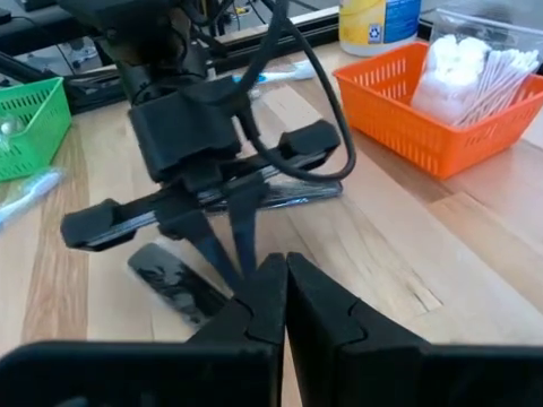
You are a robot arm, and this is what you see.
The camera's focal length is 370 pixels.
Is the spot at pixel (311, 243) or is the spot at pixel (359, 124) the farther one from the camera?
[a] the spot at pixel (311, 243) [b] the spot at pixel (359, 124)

b

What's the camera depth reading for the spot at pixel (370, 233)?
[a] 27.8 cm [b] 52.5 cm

a

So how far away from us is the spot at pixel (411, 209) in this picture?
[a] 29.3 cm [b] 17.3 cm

a

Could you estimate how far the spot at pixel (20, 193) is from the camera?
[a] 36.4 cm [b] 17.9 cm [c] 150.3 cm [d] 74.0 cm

a

